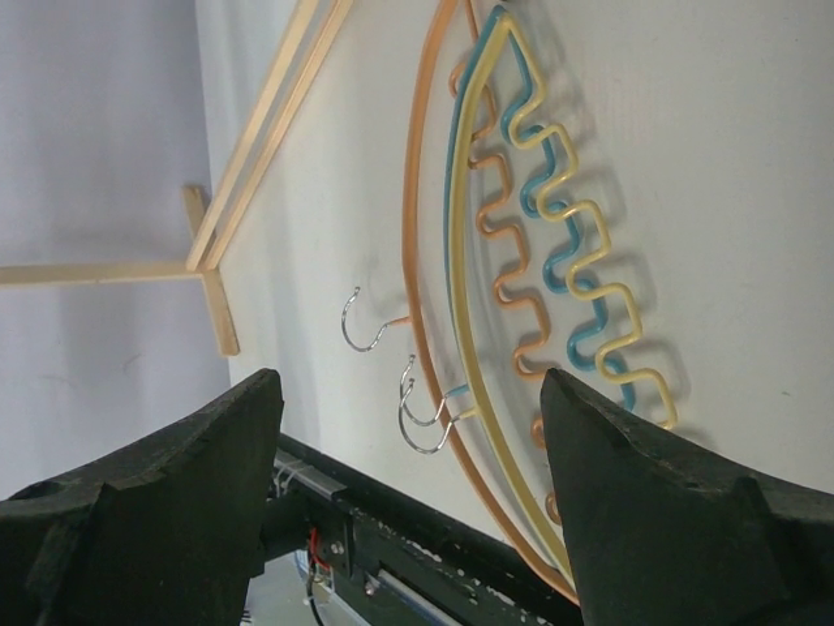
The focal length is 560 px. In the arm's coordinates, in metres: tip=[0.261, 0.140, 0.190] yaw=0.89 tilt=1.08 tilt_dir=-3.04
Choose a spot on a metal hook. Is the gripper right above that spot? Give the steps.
Metal hook: at (399, 320)
Spot straight below the gripper: (727, 299)
Offset right in the image ≈ -0.250 m
Offset up in the image ≈ -0.054 m
Image right, in the arm's axes = (cos(yaw), sin(yaw)) = (cos(0.89), sin(0.89)) = (0.629, 0.777)
Image up, in the arm's axes = (-sin(yaw), cos(yaw)) = (-0.777, 0.629)
Move = offset right × image right + offset up × image up = -0.250 × (0.629, 0.777) + (-0.054) × (-0.777, 0.629) = (-0.115, -0.228) m
New position = tip + move = (0.261, 0.140) + (-0.115, -0.228) = (0.146, -0.088) m
Length of the move = √((-0.115)² + (-0.228)²) = 0.255 m
Lined up (within 0.02 m)? 0.255 ≥ 0.02, so no
